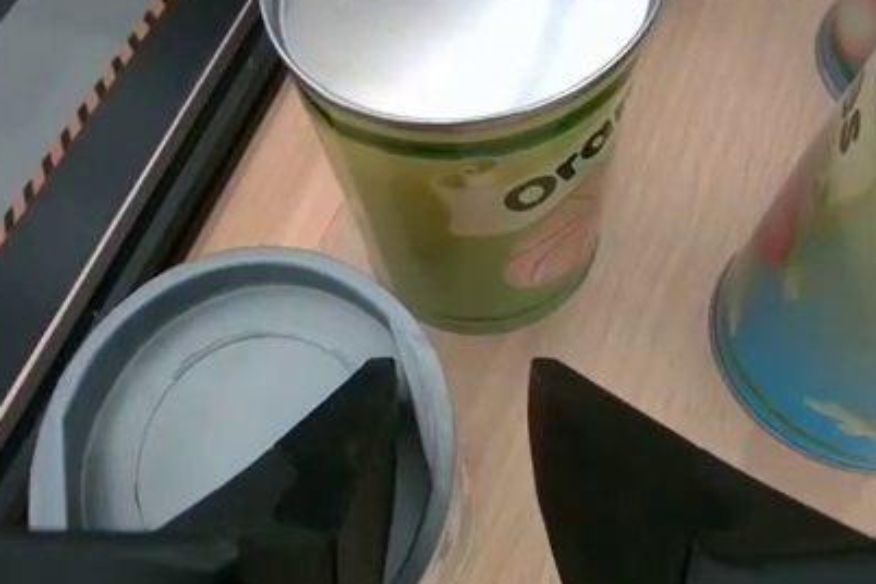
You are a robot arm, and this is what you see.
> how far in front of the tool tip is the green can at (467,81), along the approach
Still 1.3 cm.
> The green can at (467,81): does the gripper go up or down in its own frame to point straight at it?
To aim directly at the green can at (467,81), the end effector must shift, in its own frame, up.
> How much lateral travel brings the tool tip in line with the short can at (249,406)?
For the short can at (249,406): 3.3 cm to the left.
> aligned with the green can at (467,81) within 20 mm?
No
